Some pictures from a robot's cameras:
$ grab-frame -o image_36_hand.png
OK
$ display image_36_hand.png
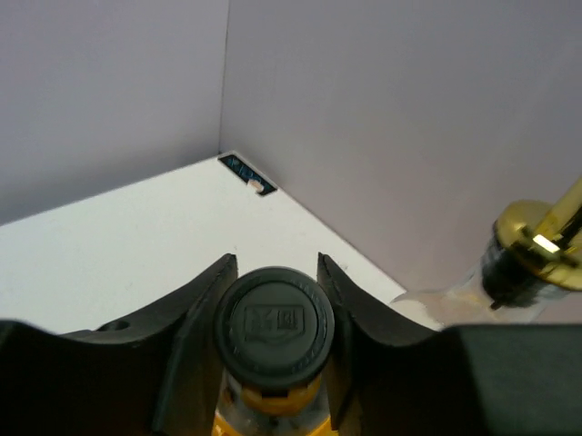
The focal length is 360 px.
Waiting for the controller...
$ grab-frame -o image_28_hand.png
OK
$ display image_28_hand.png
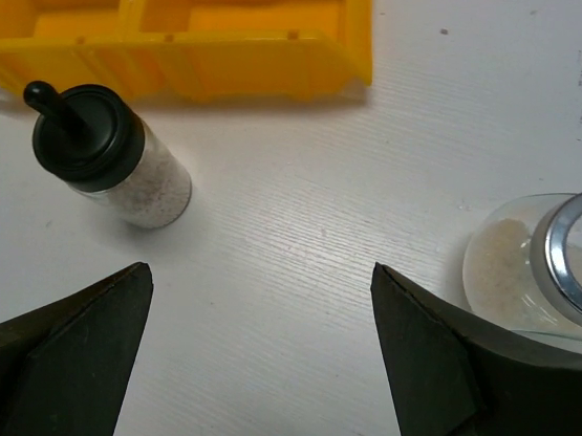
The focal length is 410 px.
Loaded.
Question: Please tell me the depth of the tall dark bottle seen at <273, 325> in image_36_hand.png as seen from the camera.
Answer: 9.5 cm

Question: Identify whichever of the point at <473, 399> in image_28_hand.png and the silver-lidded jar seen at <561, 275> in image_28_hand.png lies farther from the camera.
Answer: the silver-lidded jar seen at <561, 275> in image_28_hand.png

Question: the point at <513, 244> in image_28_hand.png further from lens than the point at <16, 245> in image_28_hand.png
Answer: no

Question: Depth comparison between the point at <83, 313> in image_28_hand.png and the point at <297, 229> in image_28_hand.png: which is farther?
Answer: the point at <297, 229> in image_28_hand.png

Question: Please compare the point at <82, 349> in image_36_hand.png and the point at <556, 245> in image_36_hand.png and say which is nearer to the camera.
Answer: the point at <82, 349> in image_36_hand.png

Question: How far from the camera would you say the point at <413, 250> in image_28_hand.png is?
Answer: 30.4 cm

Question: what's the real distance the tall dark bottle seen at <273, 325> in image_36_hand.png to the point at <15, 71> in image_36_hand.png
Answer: 41.2 cm

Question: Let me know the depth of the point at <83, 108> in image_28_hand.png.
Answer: 23.9 cm

